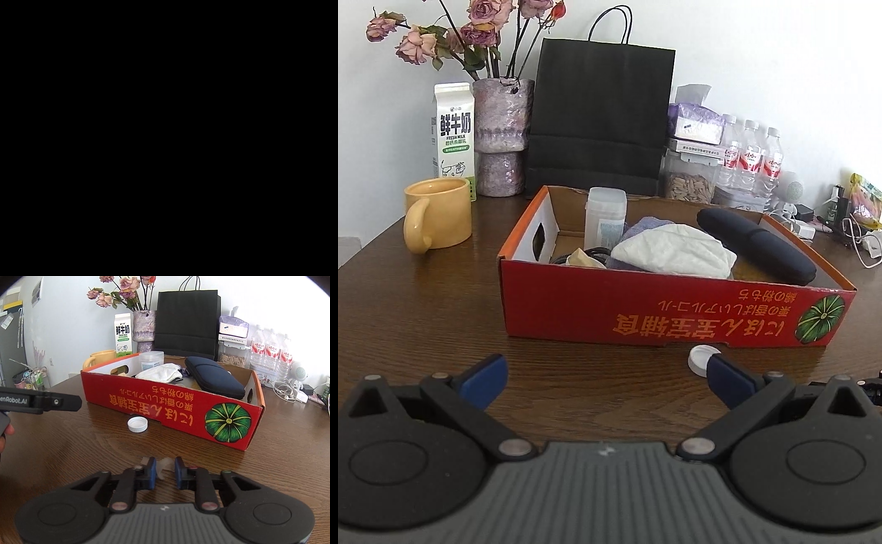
Let me know the depth of the white cloth near (161, 373).
A) 0.251m
B) 0.513m
C) 0.123m
D) 1.048m
Answer:
A
camera to the dark zip case near (214, 377) distance pls
A) 0.202m
B) 0.432m
C) 0.094m
Answer:
A
which is nearer, the pale translucent scrap near (165, 467) or the point at (74, 437)
A) the point at (74, 437)
B) the pale translucent scrap near (165, 467)
Answer:
B
hey which is further back, the brown table near (278, 451) or the point at (194, 473)
A) the brown table near (278, 451)
B) the point at (194, 473)
Answer:
A
Can you measure the pale translucent scrap near (165, 467) to the point at (61, 416)?
A) 0.244m
B) 0.509m
C) 1.062m
Answer:
A
